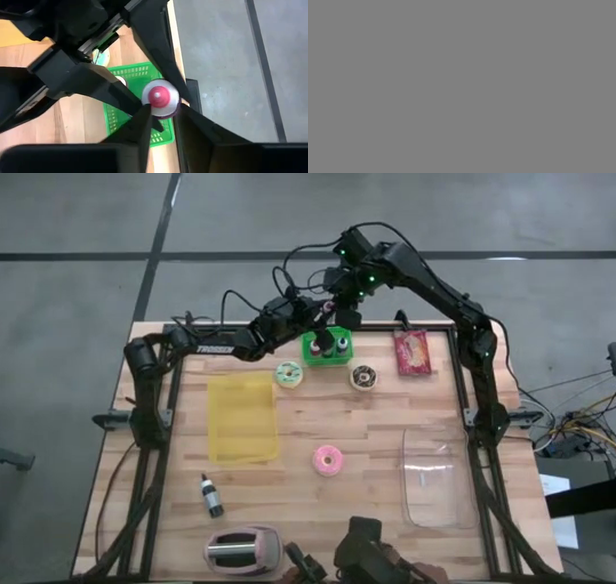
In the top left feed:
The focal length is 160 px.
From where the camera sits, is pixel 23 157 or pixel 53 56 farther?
pixel 53 56

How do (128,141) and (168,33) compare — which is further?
(168,33)

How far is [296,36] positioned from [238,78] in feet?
2.604

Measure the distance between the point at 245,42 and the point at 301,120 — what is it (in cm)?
82.2

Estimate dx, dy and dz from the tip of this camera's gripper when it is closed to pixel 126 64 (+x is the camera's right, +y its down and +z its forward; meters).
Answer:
(-0.068, -0.064, 0.233)

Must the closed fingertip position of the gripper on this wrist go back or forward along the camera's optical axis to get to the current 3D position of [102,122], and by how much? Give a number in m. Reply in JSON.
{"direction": "forward", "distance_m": 0.208}

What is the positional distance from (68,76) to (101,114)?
0.245 meters

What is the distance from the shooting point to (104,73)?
106 mm

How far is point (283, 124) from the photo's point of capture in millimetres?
1291

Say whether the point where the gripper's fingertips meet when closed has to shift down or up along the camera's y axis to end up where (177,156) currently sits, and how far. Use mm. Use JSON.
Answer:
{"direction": "down", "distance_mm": 133}

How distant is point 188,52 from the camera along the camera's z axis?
1260 millimetres

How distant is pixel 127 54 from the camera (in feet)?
1.134

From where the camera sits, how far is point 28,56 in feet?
1.034

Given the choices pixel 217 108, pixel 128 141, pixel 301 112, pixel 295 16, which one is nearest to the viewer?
pixel 128 141

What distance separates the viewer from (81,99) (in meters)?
0.318

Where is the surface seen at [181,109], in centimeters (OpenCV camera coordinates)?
(1.7, 1.5, 9.6)

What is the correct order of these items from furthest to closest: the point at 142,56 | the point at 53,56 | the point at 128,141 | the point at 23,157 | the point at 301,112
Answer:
1. the point at 301,112
2. the point at 142,56
3. the point at 53,56
4. the point at 128,141
5. the point at 23,157

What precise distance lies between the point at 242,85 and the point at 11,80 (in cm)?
145.6

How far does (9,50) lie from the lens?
31.1 cm

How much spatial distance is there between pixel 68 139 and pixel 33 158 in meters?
0.317

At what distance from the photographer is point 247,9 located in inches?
56.40

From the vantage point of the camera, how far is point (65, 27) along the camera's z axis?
8.4 centimetres

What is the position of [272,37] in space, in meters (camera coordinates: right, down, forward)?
(1.104, -0.440, 1.424)

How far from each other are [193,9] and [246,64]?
65.2cm

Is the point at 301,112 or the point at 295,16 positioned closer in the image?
the point at 301,112

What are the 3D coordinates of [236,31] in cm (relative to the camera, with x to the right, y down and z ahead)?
(73.3, -47.7, 136.9)

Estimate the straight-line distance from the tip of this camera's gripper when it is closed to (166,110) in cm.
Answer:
0.6
